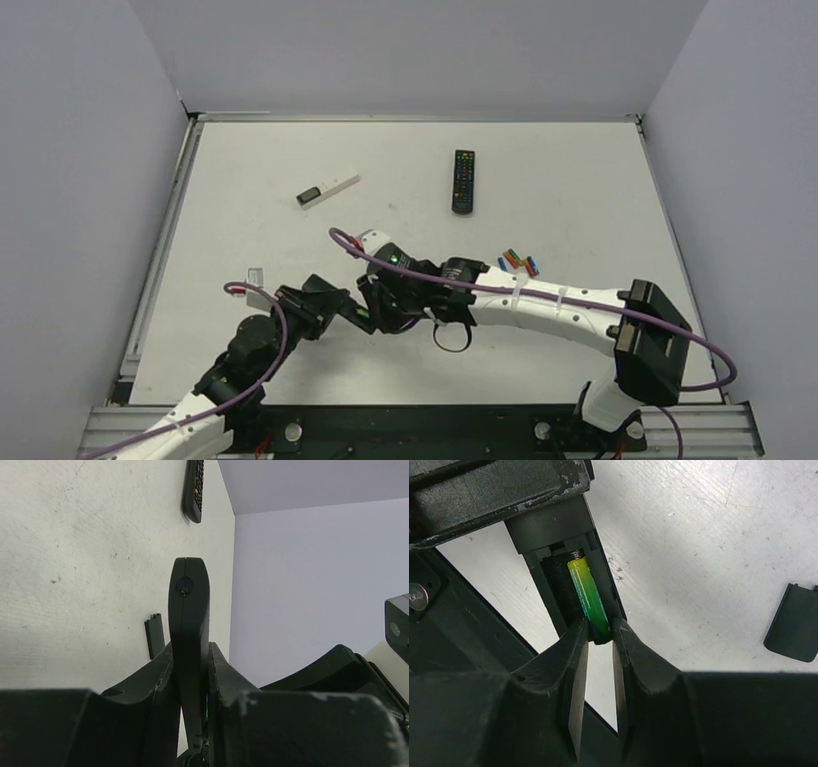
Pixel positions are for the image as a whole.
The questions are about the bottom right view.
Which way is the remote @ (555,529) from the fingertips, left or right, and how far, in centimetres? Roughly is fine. 2 cm left
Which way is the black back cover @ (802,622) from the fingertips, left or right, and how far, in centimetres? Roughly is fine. 16 cm right
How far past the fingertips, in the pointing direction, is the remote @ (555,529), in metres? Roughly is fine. approx. 0.02 m
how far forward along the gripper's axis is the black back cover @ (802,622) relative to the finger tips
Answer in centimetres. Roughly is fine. approx. 4 cm
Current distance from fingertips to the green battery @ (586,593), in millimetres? approx. 19 mm
